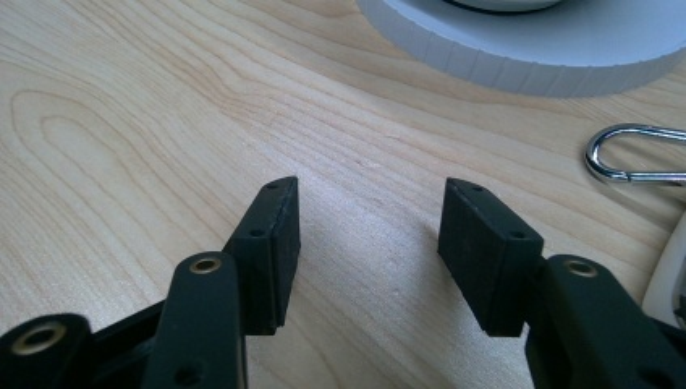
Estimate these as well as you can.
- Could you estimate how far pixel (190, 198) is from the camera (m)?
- 0.118 m
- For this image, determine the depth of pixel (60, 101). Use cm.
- 13.9 cm
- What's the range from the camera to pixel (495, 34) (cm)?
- 13.9 cm
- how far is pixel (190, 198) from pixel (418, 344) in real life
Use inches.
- 3.3 in
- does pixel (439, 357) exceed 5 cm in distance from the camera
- yes
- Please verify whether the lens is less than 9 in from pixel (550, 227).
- yes
